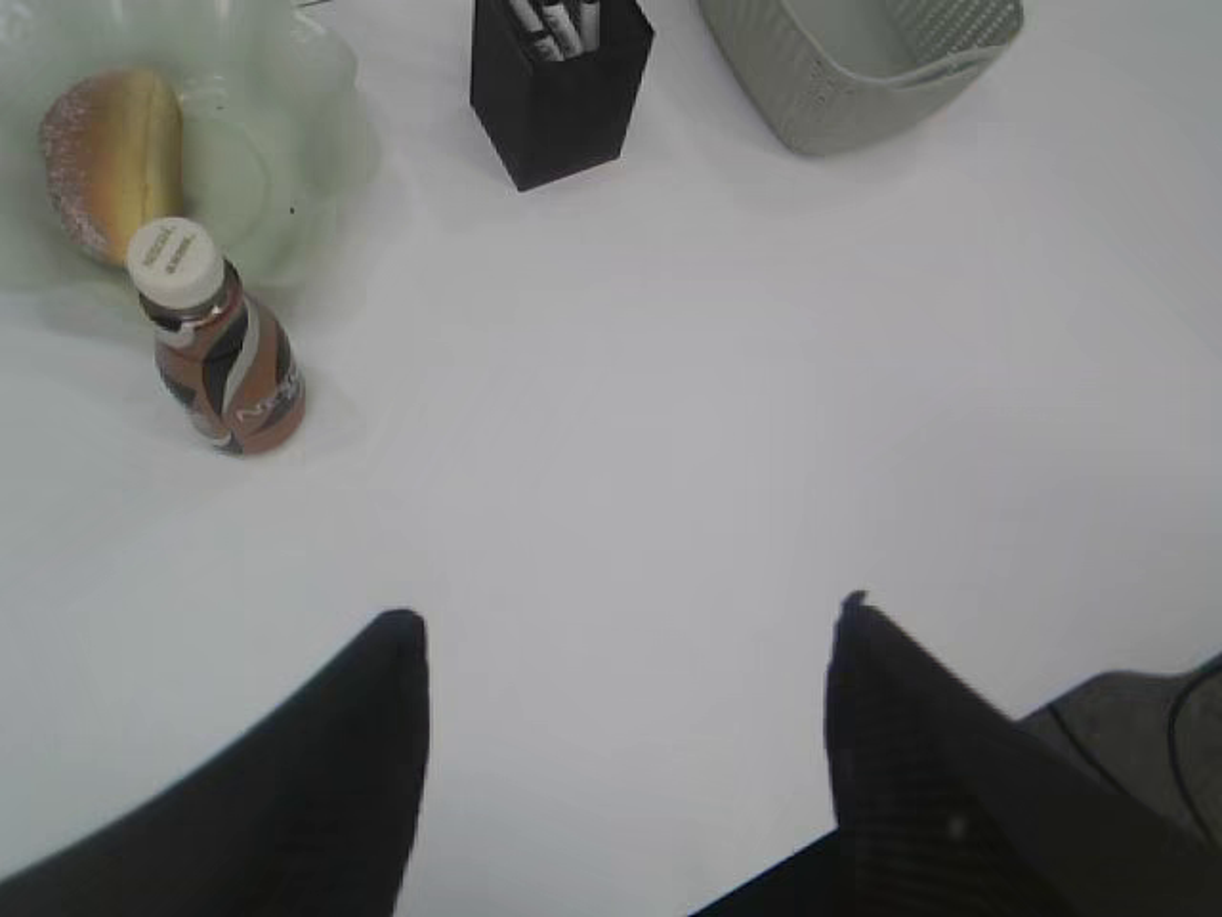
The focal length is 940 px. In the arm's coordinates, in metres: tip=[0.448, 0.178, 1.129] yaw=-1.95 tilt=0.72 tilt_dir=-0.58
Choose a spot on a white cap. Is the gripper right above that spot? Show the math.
White cap: at (176, 262)
Going straight down, the gripper lands at: (485, 735)
Error right in the image: about -0.128 m
Error up in the image: about 0.160 m
Image right, in the arm's axes = (cos(yaw), sin(yaw)) = (cos(-1.95), sin(-1.95)) = (-0.370, -0.929)
Image up, in the arm's axes = (-sin(yaw), cos(yaw)) = (0.929, -0.370)
Move = error right * image right + error up * image up = -0.128 * (-0.370, -0.929) + 0.160 * (0.929, -0.370) = (0.196, 0.060) m
Goal = tip + move = (0.448, 0.178) + (0.196, 0.060) = (0.644, 0.238) m
Distance to move = sqrt(0.196^2 + 0.060^2) = 0.205 m
Lined up (within 0.02 m)? 0.205 >= 0.02, so no
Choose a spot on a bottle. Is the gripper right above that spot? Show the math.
Bottle: at (226, 363)
Going straight down, the gripper lands at: (485, 735)
Error right in the image: about -0.121 m
Error up in the image: about 0.145 m
Image right, in the arm's axes = (cos(yaw), sin(yaw)) = (cos(-1.95), sin(-1.95)) = (-0.370, -0.929)
Image up, in the arm's axes = (-sin(yaw), cos(yaw)) = (0.929, -0.370)
Move = error right * image right + error up * image up = -0.121 * (-0.370, -0.929) + 0.145 * (0.929, -0.370) = (0.179, 0.059) m
Goal = tip + move = (0.448, 0.178) + (0.179, 0.059) = (0.627, 0.237) m
Distance to move = sqrt(0.179^2 + 0.059^2) = 0.188 m
Lined up (within 0.02 m)? 0.188 >= 0.02, so no
